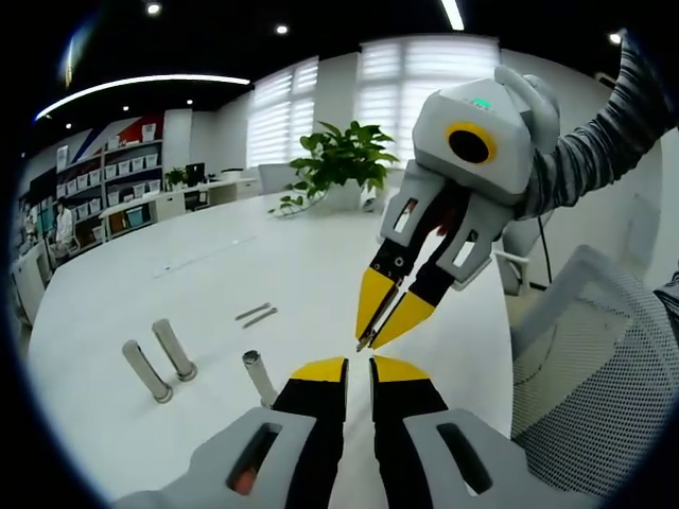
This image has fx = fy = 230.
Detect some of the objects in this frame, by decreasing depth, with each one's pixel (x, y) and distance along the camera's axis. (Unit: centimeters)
- white window blind: [282, 103], 298.5 cm
- green potted plant: [338, 164], 76.3 cm
- metal cylinder: [186, 371], 15.5 cm
- metal cylinder: [253, 362], 12.9 cm

